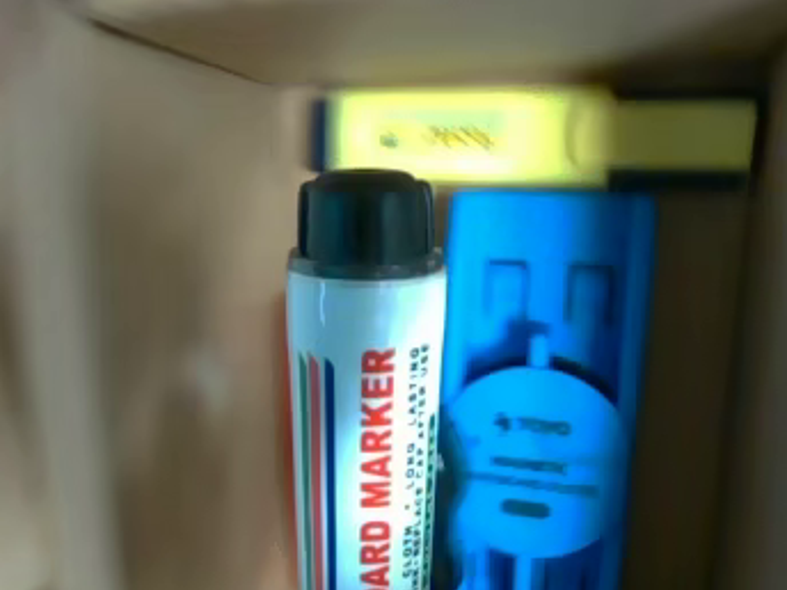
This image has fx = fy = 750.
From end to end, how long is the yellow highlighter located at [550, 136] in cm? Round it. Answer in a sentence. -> Measured end to end, the yellow highlighter located at [550, 136] is approximately 11 cm.
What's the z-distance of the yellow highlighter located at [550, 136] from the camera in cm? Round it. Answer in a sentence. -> In this image, the depth of the yellow highlighter located at [550, 136] is roughly 19 cm.
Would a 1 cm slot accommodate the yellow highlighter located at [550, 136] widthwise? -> Nope
